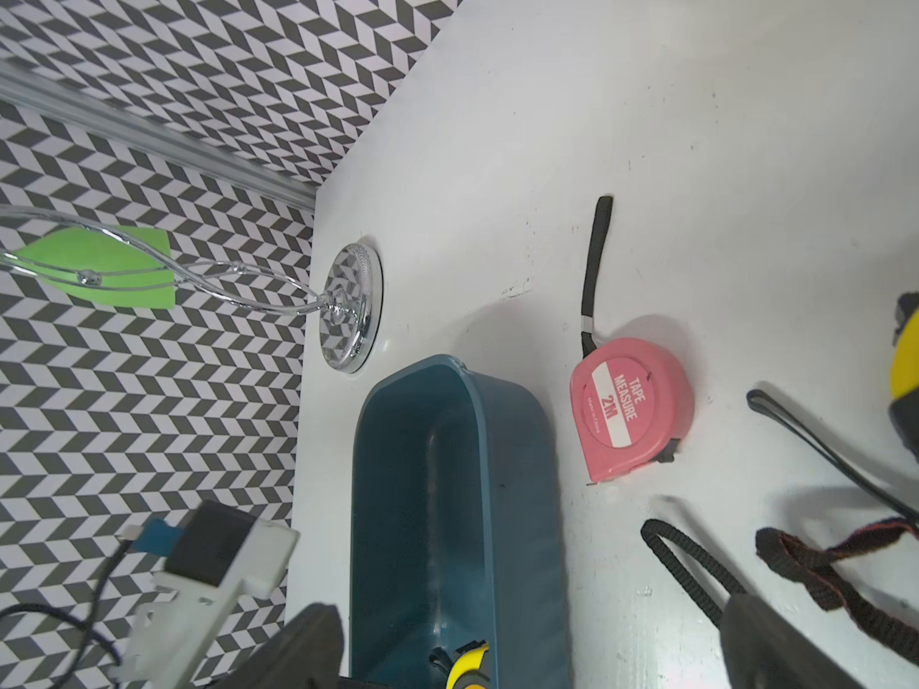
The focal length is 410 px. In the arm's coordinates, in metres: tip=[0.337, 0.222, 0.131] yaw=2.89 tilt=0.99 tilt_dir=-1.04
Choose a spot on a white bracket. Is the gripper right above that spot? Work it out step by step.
White bracket: pixel (206, 594)
Going straight down, the gripper lands at: (704, 543)
Gap right in the image ≈ -0.156 m
Gap up in the image ≈ -0.025 m
Image right, in the arm's axes = (cos(yaw), sin(yaw)) = (cos(2.89), sin(2.89)) = (-0.969, 0.249)
Image up, in the arm's axes = (-sin(yaw), cos(yaw)) = (-0.249, -0.969)
Move = gap right · image right + gap up · image up = -0.156 · (-0.969, 0.249) + (-0.025) · (-0.249, -0.969) = (0.157, -0.015) m
Goal = tip + move = (0.337, 0.222) + (0.157, -0.015) = (0.494, 0.207) m
Distance to move = √(0.157² + (-0.015)²) = 0.158 m
Lined up (within 0.02 m)? 0.158 ≥ 0.02, so no
